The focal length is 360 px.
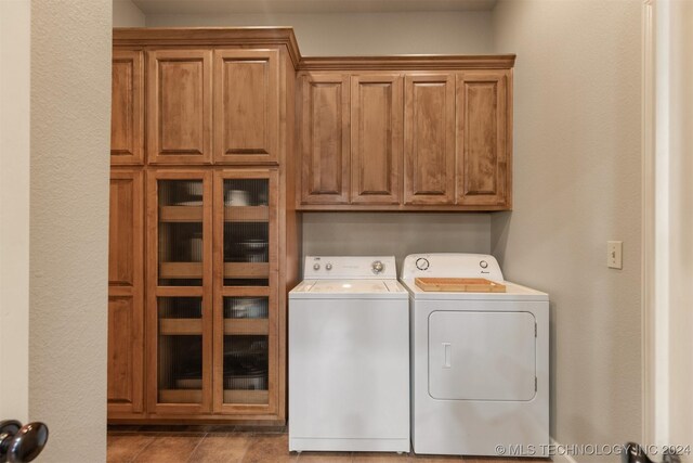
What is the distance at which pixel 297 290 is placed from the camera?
215cm

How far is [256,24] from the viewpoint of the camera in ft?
9.59

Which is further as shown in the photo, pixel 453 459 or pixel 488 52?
pixel 488 52

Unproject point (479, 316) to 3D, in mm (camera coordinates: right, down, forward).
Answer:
(722, 460, 1974)

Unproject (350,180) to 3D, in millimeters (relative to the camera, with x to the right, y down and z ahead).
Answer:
(27, -357, 2539)

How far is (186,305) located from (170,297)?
0.11 metres

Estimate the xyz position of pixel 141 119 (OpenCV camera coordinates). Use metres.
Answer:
(-1.26, -0.69, 2.23)

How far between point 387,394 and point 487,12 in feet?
9.42

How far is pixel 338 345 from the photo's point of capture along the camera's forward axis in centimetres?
201

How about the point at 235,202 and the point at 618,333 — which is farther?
the point at 235,202

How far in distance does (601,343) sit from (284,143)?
190cm

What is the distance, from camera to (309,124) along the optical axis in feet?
8.29

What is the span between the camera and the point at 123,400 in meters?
2.22

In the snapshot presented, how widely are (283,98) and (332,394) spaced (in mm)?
1750

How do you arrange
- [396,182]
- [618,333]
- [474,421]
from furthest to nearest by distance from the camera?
[396,182], [474,421], [618,333]

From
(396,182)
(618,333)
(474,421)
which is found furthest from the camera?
(396,182)

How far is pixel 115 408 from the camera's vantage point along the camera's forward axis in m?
2.22

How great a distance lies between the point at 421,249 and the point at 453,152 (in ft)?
2.57

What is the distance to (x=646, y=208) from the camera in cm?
117

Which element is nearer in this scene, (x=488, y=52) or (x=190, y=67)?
(x=190, y=67)

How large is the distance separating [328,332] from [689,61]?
1.77 metres

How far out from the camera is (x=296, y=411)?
6.61 feet

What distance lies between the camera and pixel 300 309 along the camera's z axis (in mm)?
2041
